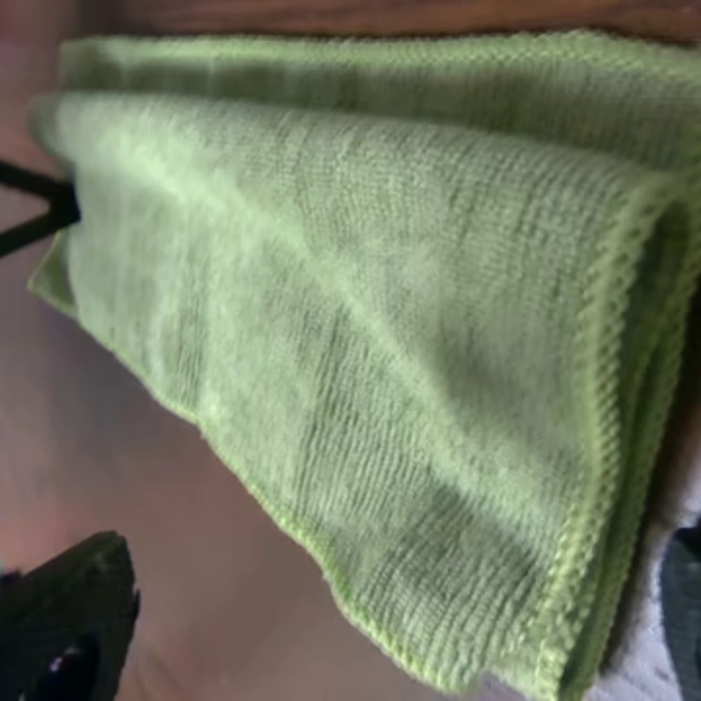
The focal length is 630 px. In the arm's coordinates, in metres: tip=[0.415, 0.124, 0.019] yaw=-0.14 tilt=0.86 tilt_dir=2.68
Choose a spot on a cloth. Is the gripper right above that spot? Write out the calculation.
Cloth: at (378, 261)
Going straight down, the gripper lands at: (492, 531)
Error right in the picture ≈ -0.025 m
Error up in the picture ≈ 0.046 m
Picture right, in the arm's axes = (cos(yaw), sin(yaw)) = (cos(-0.14), sin(-0.14)) = (0.990, -0.140)
Picture up, in the arm's axes = (-sin(yaw), cos(yaw)) = (0.140, 0.990)
Move = error right × picture right + error up × picture up = -0.025 × (0.990, -0.140) + 0.046 × (0.140, 0.990) = (-0.018, 0.049) m
Target = tip + move = (0.415, 0.124) + (-0.018, 0.049) = (0.397, 0.173) m
Distance to move = √((-0.018)² + 0.049²) = 0.052 m
Lined up (within 0.02 m)? 0.052 ≥ 0.02, so no
